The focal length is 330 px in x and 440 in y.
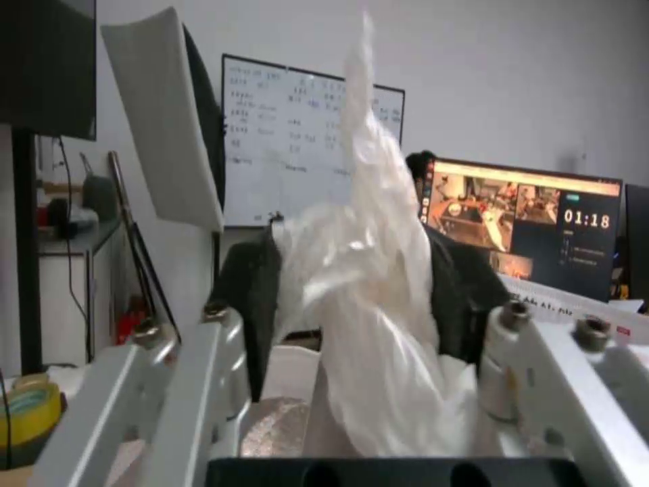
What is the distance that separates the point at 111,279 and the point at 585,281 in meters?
2.49

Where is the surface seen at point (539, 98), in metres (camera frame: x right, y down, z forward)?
(2.458, -1.270, 3.751)

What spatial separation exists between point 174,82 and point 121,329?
160.9 cm

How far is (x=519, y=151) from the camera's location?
3742 mm

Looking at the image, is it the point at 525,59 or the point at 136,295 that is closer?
the point at 136,295

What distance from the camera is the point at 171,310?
277.8 cm

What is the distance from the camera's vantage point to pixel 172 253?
2730 mm

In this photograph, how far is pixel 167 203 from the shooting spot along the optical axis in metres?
1.75

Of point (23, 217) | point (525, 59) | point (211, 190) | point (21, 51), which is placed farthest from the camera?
point (525, 59)

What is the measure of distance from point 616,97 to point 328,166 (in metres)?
3.98

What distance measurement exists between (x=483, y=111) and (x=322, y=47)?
6.089ft

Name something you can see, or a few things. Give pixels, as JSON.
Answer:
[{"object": "tissue", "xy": [369, 283]}]

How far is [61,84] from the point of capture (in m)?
1.00

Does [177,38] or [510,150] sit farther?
[510,150]

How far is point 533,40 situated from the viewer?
361.7 cm

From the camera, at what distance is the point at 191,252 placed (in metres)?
2.78

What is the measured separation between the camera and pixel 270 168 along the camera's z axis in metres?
2.80

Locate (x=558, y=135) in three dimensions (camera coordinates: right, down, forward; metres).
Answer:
(2.793, -0.994, 3.917)
